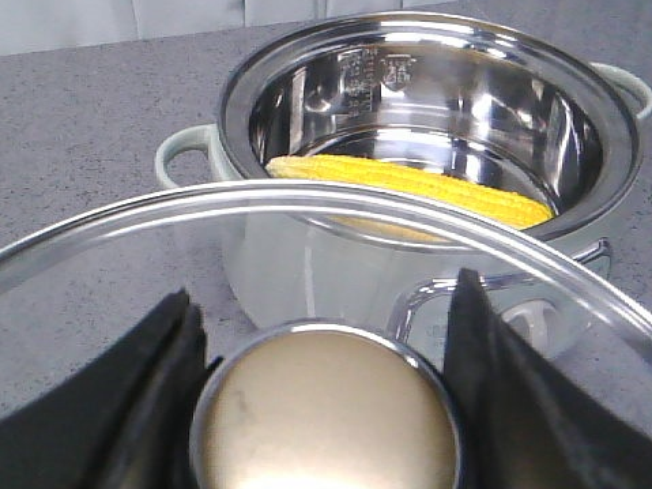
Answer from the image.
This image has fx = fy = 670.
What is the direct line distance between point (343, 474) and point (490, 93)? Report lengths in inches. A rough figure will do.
16 in
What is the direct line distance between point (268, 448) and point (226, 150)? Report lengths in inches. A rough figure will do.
10 in
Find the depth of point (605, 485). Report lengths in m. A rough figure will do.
0.07 m
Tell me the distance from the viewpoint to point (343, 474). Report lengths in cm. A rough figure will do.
9 cm
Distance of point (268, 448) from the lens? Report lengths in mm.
95 mm
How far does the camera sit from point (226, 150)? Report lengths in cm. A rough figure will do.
34 cm
